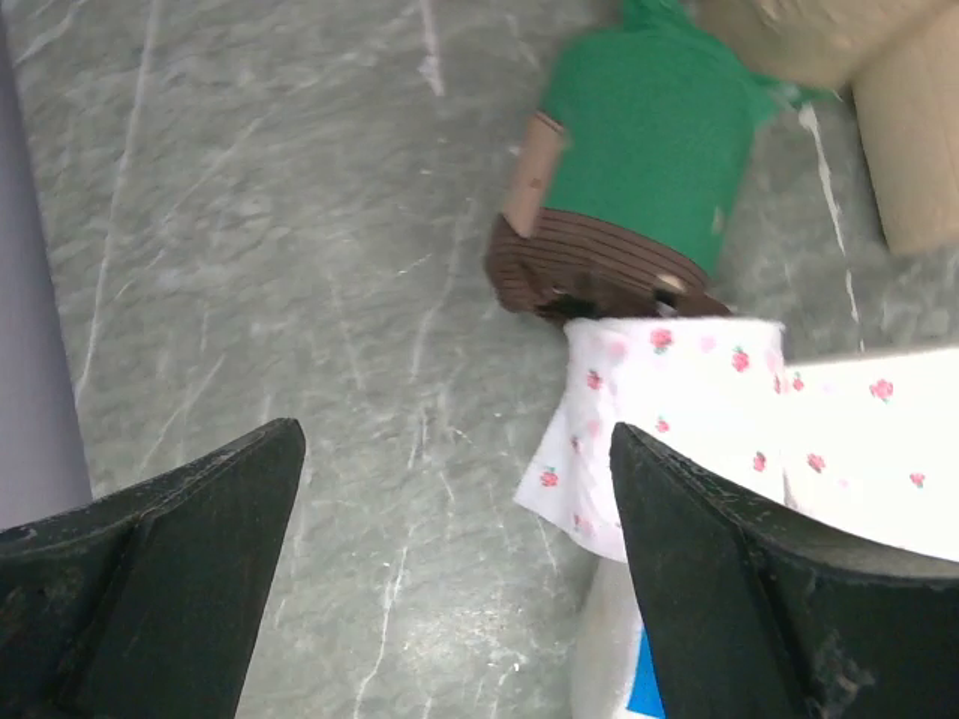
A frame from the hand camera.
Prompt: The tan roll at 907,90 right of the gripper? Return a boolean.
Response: true

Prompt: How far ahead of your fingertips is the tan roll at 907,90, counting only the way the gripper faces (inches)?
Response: roughly 8.7 in

